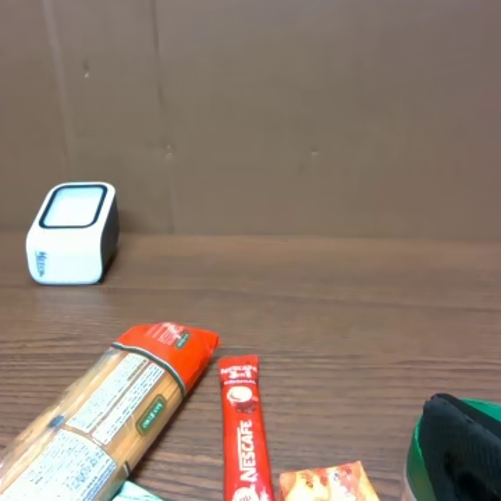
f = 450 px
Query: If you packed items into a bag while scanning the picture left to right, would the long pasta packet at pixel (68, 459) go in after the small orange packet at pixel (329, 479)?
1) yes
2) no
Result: 2)
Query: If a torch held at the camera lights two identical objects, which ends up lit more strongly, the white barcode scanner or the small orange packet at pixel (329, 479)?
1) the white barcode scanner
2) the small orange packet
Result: 2)
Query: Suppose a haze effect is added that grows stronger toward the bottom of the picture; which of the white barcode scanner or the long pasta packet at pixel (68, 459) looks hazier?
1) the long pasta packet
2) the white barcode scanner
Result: 1)
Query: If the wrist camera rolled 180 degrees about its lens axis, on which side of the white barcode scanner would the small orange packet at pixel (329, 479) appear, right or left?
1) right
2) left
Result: 2)
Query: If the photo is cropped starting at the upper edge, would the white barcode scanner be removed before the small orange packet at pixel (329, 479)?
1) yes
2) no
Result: 1)
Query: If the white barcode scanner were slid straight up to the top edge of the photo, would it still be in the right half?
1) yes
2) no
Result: 2)
